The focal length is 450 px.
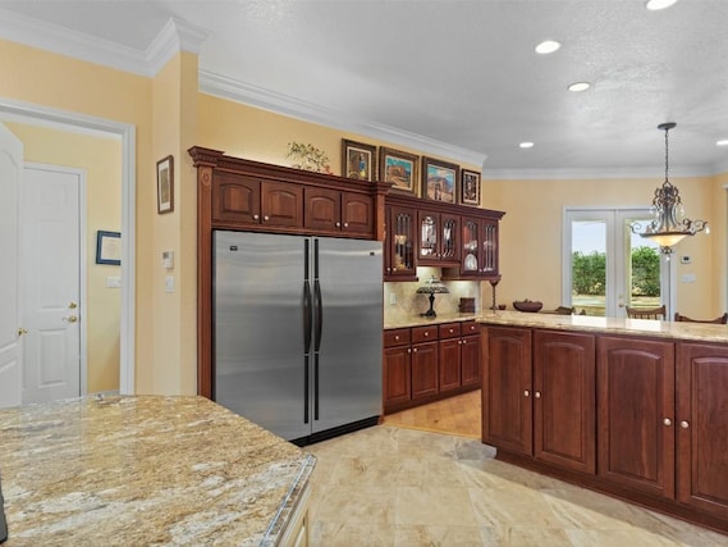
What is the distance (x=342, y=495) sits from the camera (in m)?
2.73

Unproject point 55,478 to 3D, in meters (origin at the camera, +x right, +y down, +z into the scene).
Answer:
(-0.66, 0.44, 1.00)

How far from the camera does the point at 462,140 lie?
5088 mm

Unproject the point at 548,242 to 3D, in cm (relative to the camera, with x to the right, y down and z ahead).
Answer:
(265, -44, 639)

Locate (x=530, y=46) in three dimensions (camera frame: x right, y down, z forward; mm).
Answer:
(1097, -1490, 2931)

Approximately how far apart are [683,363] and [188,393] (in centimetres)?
288

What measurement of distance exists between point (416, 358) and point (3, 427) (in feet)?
11.5

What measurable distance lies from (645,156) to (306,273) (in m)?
4.82

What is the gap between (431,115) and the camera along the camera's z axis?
430 cm

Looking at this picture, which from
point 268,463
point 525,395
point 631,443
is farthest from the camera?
point 525,395

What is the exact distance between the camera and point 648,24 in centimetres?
265

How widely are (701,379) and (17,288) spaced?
13.8 ft

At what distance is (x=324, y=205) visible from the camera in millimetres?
3686

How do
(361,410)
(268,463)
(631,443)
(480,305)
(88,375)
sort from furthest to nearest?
1. (480,305)
2. (88,375)
3. (361,410)
4. (631,443)
5. (268,463)

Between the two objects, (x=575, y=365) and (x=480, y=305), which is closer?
(x=575, y=365)

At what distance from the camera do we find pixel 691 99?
3.77 meters

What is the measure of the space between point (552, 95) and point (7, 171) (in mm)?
4046

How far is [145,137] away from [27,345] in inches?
101

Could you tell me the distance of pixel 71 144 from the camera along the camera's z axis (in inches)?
181

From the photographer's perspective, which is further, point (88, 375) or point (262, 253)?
point (88, 375)

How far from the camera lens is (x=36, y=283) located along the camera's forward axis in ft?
14.5

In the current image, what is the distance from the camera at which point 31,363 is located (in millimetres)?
4371

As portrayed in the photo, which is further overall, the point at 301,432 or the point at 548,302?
the point at 548,302
